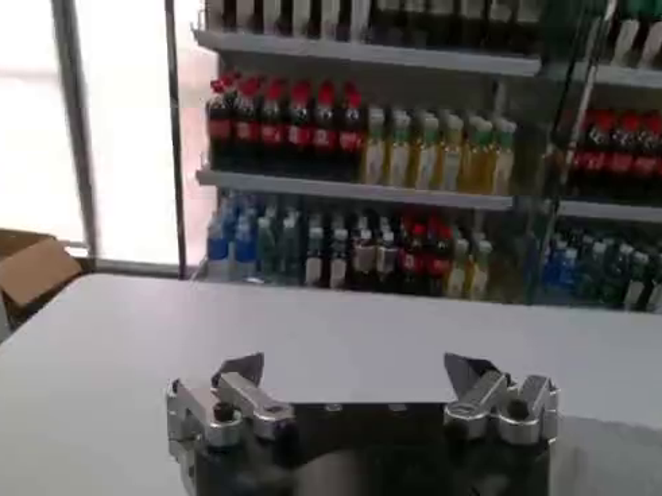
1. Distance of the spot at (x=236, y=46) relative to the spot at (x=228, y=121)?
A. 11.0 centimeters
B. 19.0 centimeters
B
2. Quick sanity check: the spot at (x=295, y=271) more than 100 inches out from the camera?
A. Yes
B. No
B
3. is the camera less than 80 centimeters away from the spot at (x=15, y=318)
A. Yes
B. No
B
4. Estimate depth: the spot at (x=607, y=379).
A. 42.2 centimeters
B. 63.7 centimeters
A
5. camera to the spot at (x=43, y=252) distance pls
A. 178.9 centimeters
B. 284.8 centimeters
A
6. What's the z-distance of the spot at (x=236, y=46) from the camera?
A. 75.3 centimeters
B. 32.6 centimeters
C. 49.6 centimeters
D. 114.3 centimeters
D
